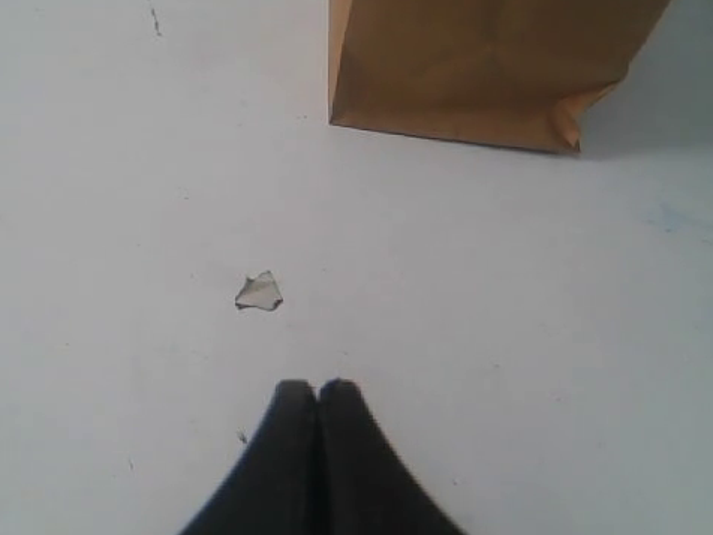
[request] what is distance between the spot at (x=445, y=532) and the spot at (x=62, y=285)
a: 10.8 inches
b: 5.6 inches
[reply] a
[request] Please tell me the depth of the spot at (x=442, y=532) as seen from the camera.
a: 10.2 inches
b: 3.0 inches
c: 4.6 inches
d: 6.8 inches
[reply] b
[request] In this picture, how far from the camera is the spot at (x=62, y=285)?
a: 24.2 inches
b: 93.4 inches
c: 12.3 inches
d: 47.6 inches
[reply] c
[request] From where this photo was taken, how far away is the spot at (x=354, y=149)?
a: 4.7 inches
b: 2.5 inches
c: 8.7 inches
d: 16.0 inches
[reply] d
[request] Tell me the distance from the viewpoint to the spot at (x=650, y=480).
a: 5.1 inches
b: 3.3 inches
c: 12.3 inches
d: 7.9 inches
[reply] c
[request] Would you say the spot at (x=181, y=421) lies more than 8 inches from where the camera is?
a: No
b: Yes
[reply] b
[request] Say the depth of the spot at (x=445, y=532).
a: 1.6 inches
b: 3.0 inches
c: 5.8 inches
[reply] b
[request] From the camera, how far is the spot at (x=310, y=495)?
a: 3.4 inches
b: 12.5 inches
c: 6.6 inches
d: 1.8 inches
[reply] a
